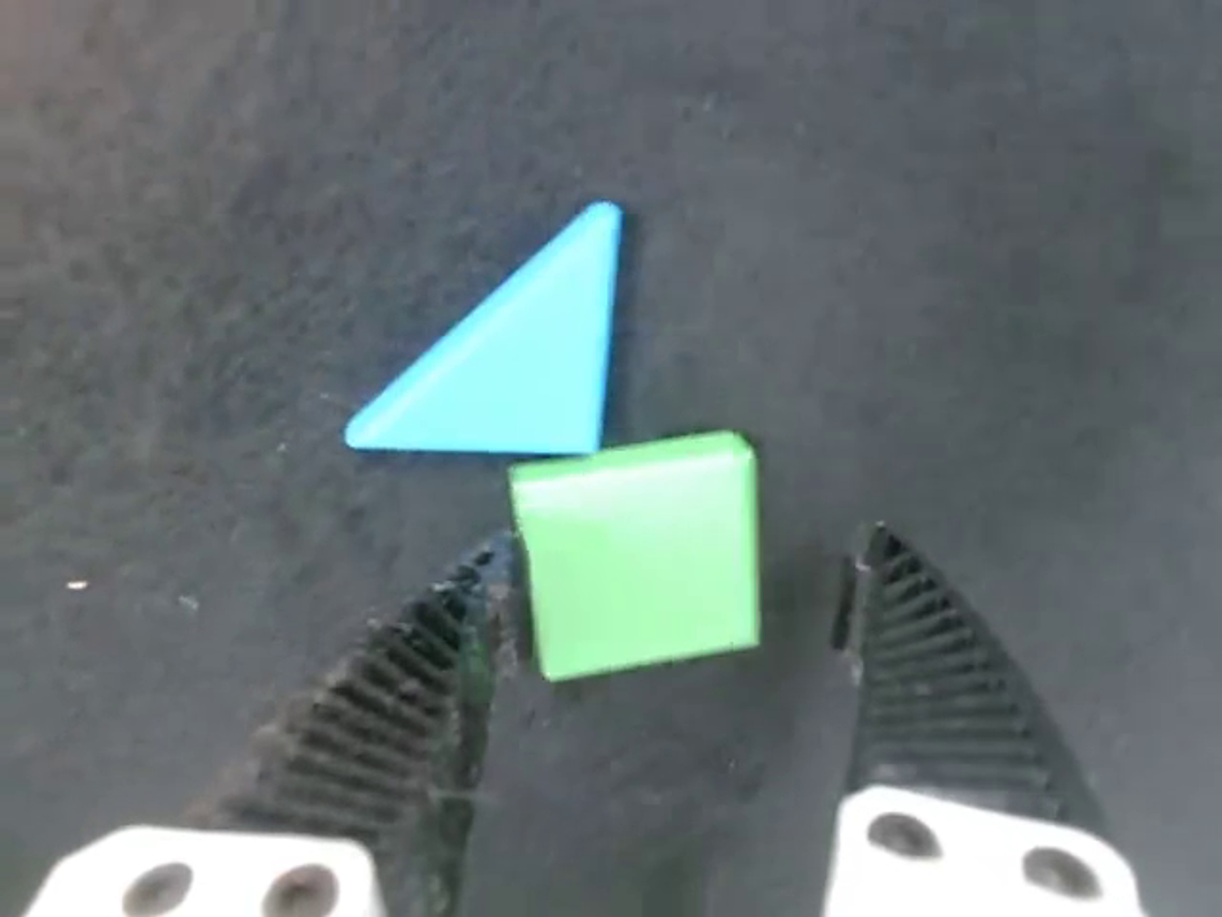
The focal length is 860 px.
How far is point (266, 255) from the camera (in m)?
0.115
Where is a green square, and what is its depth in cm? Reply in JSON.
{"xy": [634, 556], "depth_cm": 13.4}
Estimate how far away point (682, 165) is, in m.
0.120
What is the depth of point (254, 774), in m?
0.084
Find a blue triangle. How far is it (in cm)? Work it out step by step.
Location: (506, 363)
Opposite edges: (471, 312), (594, 450)
Apparent size = sqrt((594 - 471)**2 + (450 - 312)**2) = 185 px
Real size ~ 2.6 cm
Distance = focal length * real size / apparent size = 860 * 2.6 / 185 = 12.1 cm
